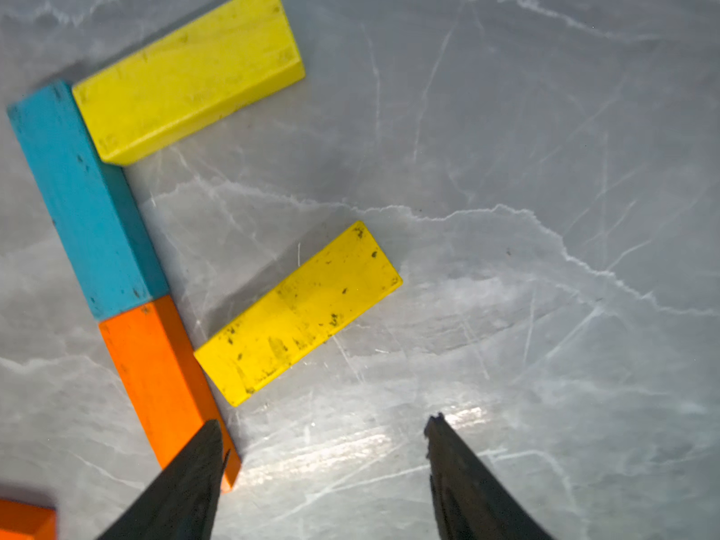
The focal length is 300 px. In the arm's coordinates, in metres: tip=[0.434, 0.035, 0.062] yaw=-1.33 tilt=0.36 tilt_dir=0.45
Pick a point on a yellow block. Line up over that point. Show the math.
Yellow block: pixel (228, 59)
Spot straight below the gripper: (336, 365)
Offset right in the image ≈ -0.041 m
Offset up in the image ≈ 0.120 m
Image right, in the arm's axes = (cos(yaw), sin(yaw)) = (cos(-1.33), sin(-1.33)) = (0.238, -0.971)
Image up, in the arm's axes = (-sin(yaw), cos(yaw)) = (0.971, 0.238)
Move = offset right × image right + offset up × image up = -0.041 × (0.238, -0.971) + 0.120 × (0.971, 0.238) = (0.107, 0.068) m
New position = tip + move = (0.434, 0.035) + (0.107, 0.068) = (0.541, 0.103) m
Length of the move = √(0.107² + 0.068²) = 0.127 m
Lined up to begin with (within 0.02 m)? 0.127 ≥ 0.02, so no
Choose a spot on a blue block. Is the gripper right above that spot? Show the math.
Blue block: pixel (84, 186)
Spot straight below the gripper: (336, 365)
Offset right in the image ≈ -0.104 m
Offset up in the image ≈ 0.076 m
Image right, in the arm's axes = (cos(yaw), sin(yaw)) = (cos(-1.33), sin(-1.33)) = (0.238, -0.971)
Image up, in the arm's axes = (-sin(yaw), cos(yaw)) = (0.971, 0.238)
Move = offset right × image right + offset up × image up = -0.104 × (0.238, -0.971) + 0.076 × (0.971, 0.238) = (0.049, 0.119) m
New position = tip + move = (0.434, 0.035) + (0.049, 0.119) = (0.483, 0.154) m
Length of the move = √(0.049² + 0.119²) = 0.129 m
Lined up (within 0.02 m)? 0.129 ≥ 0.02, so no
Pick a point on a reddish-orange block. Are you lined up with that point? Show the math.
Reddish-orange block: pixel (147, 342)
Spot straight below the gripper: (336, 365)
Offset right in the image ≈ -0.082 m
Offset up in the image ≈ 0.013 m
Image right, in the arm's axes = (cos(yaw), sin(yaw)) = (cos(-1.33), sin(-1.33)) = (0.238, -0.971)
Image up, in the arm's axes = (-sin(yaw), cos(yaw)) = (0.971, 0.238)
Move = offset right × image right + offset up × image up = -0.082 × (0.238, -0.971) + 0.013 × (0.971, 0.238) = (-0.007, 0.083) m
New position = tip + move = (0.434, 0.035) + (-0.007, 0.083) = (0.427, 0.118) m
Length of the move = √((-0.007)² + 0.083²) = 0.083 m
Lined up (within 0.02 m)? 0.083 ≥ 0.02, so no
